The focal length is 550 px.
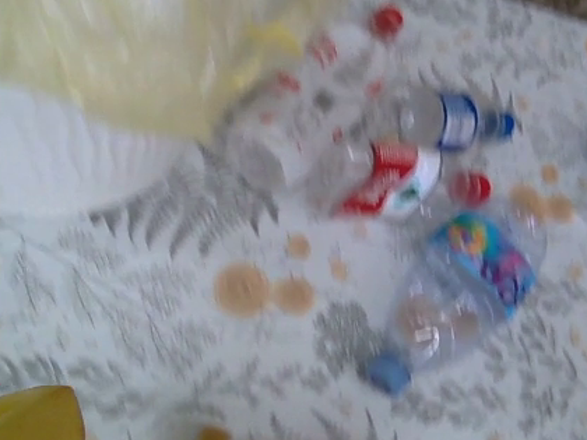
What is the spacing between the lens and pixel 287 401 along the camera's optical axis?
0.39 metres

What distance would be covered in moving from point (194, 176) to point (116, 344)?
0.447ft

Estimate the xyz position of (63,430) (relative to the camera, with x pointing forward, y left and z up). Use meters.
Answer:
(0.094, 0.038, -0.035)

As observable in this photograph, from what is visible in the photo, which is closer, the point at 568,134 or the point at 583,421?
the point at 583,421

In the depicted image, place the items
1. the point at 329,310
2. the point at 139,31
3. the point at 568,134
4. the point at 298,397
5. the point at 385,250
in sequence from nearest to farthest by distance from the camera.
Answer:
the point at 139,31 → the point at 298,397 → the point at 329,310 → the point at 385,250 → the point at 568,134

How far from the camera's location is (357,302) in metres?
0.43

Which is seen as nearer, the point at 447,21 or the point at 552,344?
the point at 552,344

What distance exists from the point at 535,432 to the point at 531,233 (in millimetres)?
178

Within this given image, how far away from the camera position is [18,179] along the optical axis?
317mm

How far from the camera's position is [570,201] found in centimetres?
53.3

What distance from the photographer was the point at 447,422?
16.54 inches

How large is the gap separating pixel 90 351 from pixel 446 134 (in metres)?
0.32

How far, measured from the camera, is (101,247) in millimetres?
397

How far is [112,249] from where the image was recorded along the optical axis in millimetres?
398

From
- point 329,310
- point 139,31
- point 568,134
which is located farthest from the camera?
point 568,134

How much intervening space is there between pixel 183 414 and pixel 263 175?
0.18m

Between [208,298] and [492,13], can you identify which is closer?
[208,298]

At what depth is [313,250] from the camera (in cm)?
43.9

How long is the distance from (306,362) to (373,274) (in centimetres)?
9.2

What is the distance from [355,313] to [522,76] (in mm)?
341

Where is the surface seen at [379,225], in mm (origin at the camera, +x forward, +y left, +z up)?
(463, -74, -5)

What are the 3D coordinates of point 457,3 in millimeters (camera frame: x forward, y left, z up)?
(586, -183, 242)

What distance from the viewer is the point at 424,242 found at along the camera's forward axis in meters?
0.44
